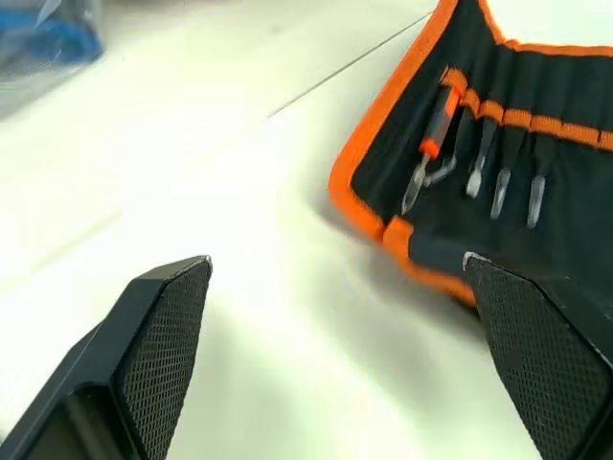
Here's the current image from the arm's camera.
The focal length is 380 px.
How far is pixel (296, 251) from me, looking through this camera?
I'd say 17.8 centimeters.
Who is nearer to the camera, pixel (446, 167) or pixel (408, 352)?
pixel (408, 352)
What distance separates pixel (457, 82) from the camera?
Somewhere near 19.3 centimeters.
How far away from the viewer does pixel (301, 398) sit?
Around 14.5 centimeters.
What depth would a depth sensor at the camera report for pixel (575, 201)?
It's about 17.8 centimeters away.
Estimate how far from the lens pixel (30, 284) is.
I'd say 18.0 centimeters.
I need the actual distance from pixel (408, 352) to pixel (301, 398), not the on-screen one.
They're about 4.6 centimeters apart.
